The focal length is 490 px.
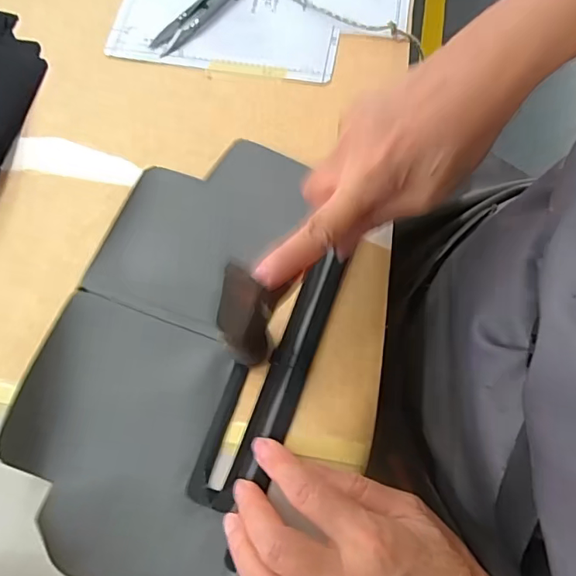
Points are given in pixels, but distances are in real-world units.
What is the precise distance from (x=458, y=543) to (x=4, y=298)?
0.318 meters

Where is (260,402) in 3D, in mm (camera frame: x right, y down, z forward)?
(-17, 71, 310)

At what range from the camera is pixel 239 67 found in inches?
15.87

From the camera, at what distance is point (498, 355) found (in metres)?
0.284

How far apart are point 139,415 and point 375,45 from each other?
340 mm

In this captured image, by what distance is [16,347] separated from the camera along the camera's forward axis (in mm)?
321

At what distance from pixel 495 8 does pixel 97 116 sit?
29.1 centimetres

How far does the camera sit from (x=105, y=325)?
0.326m

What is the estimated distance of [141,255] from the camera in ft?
1.108

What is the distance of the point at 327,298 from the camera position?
0.322m

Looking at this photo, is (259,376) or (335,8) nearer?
(259,376)

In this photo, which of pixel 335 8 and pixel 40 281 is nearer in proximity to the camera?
pixel 40 281

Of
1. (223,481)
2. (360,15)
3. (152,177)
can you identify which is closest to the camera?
(223,481)

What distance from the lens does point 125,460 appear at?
29.8 cm

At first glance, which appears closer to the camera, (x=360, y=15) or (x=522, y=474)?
(x=522, y=474)

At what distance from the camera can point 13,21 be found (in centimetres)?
41.3

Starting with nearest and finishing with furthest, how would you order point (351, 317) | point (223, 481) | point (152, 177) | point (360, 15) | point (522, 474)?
point (522, 474), point (223, 481), point (351, 317), point (152, 177), point (360, 15)

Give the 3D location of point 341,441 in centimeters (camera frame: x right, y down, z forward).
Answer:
(3.2, 9.2, 30.1)

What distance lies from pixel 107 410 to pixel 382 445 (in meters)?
0.219

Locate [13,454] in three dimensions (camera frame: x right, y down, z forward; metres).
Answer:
(-0.164, 0.099, 0.297)

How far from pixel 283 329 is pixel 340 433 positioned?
0.073m

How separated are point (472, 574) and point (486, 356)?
0.112m

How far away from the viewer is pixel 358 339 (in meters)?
0.322
